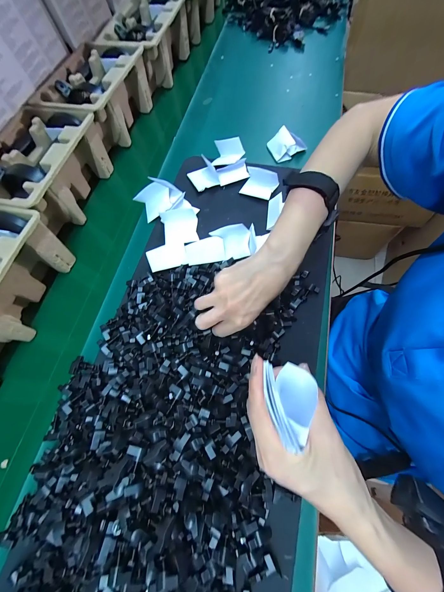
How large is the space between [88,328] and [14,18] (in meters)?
0.553

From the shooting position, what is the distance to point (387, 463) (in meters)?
0.342

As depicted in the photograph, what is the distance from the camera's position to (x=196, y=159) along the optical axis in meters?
0.479

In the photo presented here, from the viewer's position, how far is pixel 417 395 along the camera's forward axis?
217 mm

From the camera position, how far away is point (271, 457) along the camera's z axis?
177 mm

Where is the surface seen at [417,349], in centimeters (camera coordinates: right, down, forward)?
(18.8, 5.2, 22.8)

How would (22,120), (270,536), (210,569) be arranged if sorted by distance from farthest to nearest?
(22,120) → (270,536) → (210,569)

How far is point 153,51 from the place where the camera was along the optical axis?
0.507 m

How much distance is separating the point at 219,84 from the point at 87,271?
0.563 metres

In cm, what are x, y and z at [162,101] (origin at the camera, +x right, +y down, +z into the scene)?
(-15.0, -49.3, 59.9)

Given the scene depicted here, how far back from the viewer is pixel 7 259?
306 mm

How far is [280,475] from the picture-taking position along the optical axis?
178 mm

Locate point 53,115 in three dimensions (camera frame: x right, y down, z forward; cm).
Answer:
(-30.1, -32.3, 42.2)

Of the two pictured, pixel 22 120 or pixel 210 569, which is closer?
pixel 210 569

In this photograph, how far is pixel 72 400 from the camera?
0.313m

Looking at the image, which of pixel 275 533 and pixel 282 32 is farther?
pixel 282 32

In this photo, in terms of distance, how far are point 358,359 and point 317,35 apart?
0.850 meters

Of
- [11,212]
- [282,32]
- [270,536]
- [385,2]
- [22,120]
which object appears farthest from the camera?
[282,32]

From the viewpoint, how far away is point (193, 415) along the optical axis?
10.04 inches

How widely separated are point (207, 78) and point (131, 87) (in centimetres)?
20.4

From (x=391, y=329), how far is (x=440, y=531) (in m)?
0.170

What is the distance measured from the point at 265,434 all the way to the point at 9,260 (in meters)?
0.367

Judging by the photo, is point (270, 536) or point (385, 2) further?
point (385, 2)
